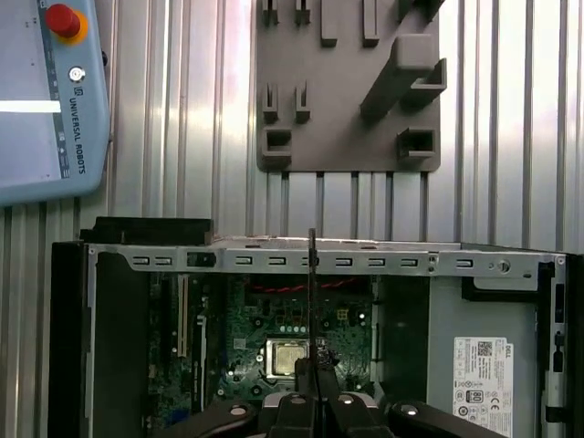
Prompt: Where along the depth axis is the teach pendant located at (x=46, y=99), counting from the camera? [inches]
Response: ~14.9 in

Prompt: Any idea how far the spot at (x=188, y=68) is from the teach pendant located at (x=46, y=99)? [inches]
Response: ~6.0 in

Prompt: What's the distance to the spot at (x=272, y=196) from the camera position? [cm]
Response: ~41.2 cm

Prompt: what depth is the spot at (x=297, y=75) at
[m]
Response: ~0.406 m

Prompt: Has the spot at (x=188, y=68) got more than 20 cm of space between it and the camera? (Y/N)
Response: Y

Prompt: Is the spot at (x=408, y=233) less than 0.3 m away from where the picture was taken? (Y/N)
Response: N

